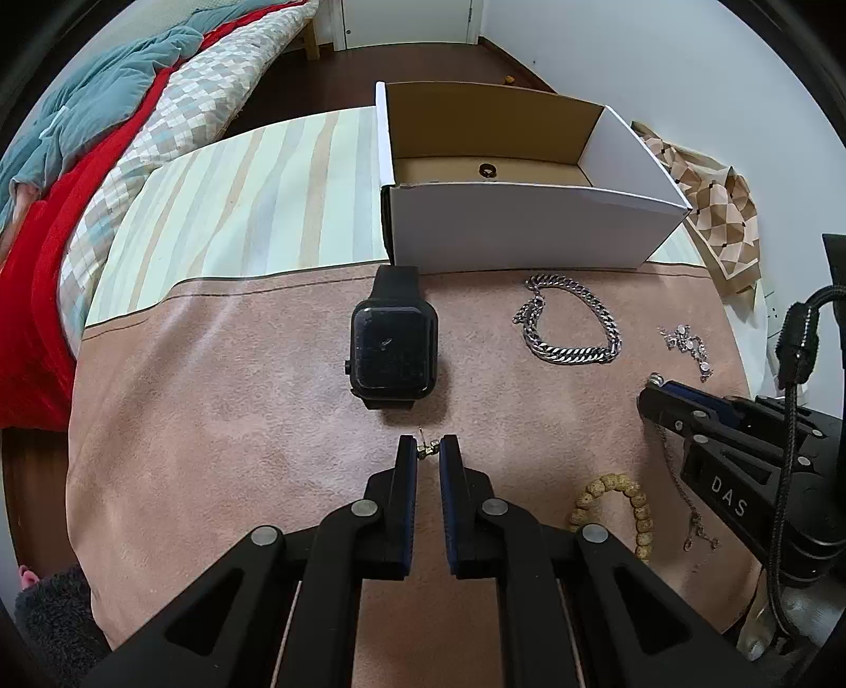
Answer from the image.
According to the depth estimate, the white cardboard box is 125 millimeters from the camera.
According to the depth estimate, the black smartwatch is 121 millimeters from the camera.
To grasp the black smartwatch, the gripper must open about 33 millimeters.
